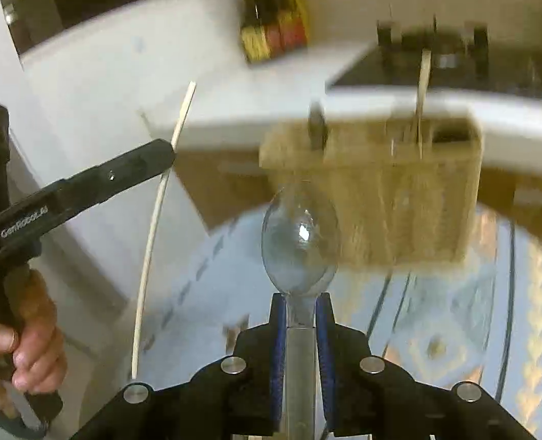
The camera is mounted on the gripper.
How far from the slick spoon near (301, 245) is the basket near (405, 204)?
approx 5.4 in
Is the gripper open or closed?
The gripper looks closed around the utensil's handle.
Tell me how far into the scene the slick spoon near (301, 245) sits, measured from the camera.
About 5.4 in.
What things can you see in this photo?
There is a clear spoon-shaped utensil, a tan container with handles sticking out, a light blue patterned surface, a thin pale stick, black gripper parts and part of a hand.
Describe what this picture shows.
A black gripper holds a clear spoon-shaped utensil over a light blue patterned surface, with a tan container behind it and a hand at the left edge.
Which one is less deep in the scene, the spot at pixel (355, 69) or the basket near (405, 204)?
That's the basket near (405, 204).
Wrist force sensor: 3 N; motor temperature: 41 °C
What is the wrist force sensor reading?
The wrist force sensor reads 3 N.
